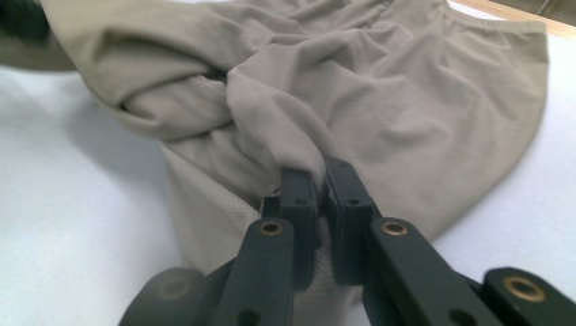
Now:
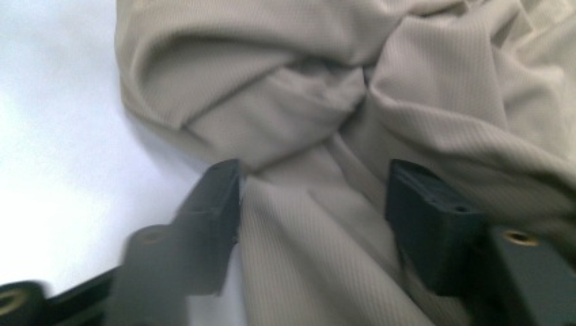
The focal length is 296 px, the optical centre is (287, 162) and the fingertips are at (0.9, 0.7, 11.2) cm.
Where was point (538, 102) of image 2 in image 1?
[368, 96]
